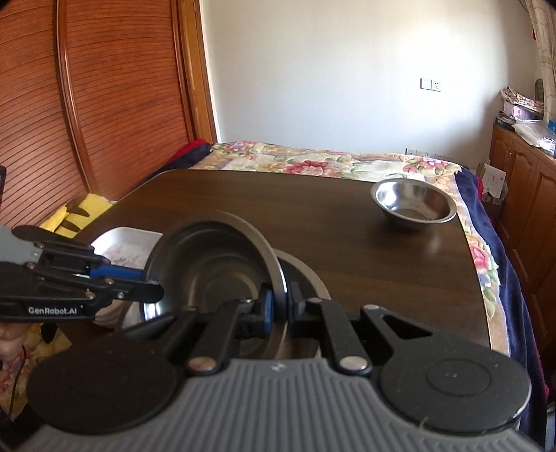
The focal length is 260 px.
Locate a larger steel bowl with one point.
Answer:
[306, 275]

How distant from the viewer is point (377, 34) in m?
1.415

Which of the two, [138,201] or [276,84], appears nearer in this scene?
[138,201]

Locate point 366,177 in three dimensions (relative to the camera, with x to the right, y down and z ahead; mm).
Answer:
(387, -232, 1101)

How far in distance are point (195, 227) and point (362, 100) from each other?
80.17 inches

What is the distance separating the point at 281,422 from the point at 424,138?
2196 millimetres

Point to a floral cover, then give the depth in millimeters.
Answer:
[313, 160], 1297 millimeters

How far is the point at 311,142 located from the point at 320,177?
1785mm

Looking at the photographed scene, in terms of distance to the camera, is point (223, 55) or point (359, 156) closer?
point (359, 156)

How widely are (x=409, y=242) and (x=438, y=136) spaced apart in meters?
1.908

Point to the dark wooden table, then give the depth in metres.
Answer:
(313, 209), 0.399 metres

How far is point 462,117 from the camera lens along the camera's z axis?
150.0 cm

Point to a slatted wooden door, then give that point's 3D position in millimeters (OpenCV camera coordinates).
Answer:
(104, 104), at (-744, -521, 791)

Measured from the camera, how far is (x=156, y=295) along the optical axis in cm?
15.6

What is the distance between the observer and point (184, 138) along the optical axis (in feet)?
4.315

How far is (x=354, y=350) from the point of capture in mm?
60

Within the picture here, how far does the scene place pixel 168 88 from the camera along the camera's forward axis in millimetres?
1103

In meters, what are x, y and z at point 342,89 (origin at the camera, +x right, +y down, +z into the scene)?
(0.487, -1.109, 1.789)

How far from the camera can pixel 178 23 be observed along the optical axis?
0.970 m

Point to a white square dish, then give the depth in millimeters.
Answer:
(129, 247), 327 millimeters

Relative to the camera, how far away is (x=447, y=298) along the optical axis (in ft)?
0.748

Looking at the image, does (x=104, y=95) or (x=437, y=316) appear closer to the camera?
(x=437, y=316)
